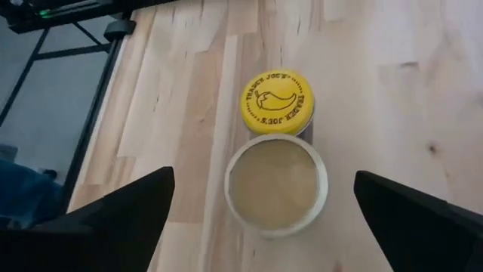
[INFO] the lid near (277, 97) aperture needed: 4.7 cm
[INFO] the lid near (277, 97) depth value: 15.6 cm
